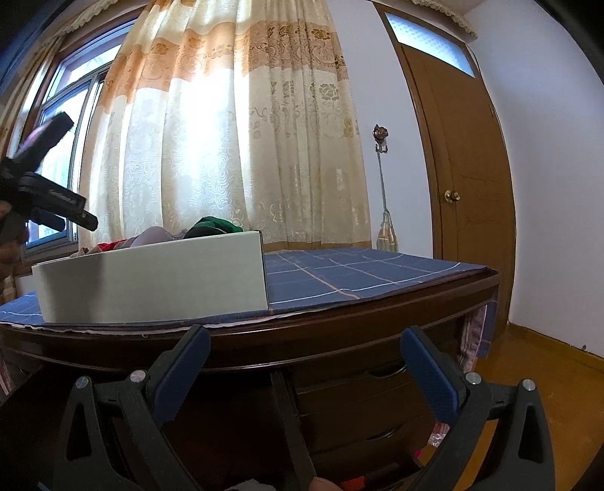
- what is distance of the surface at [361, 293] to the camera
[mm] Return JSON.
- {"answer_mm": 265}
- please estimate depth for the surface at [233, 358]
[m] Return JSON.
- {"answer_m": 0.21}
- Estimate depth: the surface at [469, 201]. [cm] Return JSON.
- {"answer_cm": 97}
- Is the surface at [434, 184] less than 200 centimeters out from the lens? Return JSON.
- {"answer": true}
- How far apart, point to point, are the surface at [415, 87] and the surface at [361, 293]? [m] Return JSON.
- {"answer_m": 1.20}
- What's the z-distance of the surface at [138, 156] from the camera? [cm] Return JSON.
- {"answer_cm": 60}
